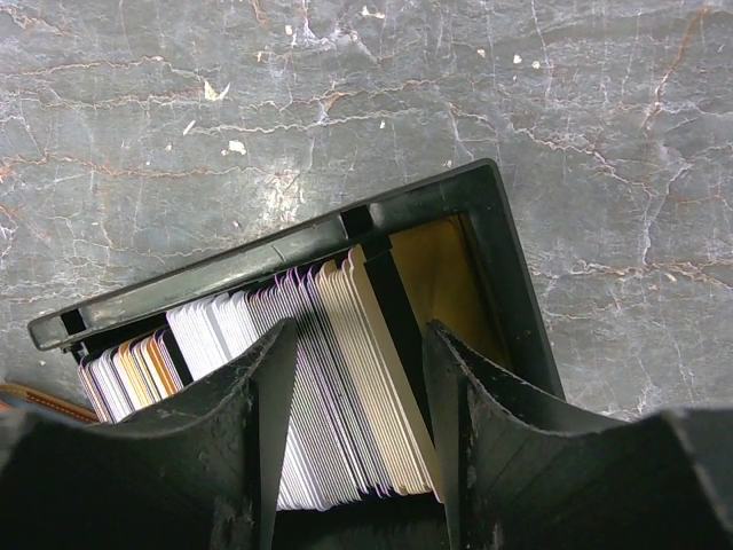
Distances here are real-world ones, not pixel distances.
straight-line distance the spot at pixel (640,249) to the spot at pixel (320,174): 13.1 centimetres
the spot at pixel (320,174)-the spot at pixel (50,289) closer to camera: the spot at pixel (320,174)
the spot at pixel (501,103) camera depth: 17.1 centimetres
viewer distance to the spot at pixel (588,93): 16.5 centimetres
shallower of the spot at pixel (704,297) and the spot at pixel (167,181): the spot at pixel (704,297)
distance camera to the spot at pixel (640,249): 17.3 centimetres
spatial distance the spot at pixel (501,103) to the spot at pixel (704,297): 10.9 centimetres
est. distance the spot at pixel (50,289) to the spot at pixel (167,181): 8.7 centimetres
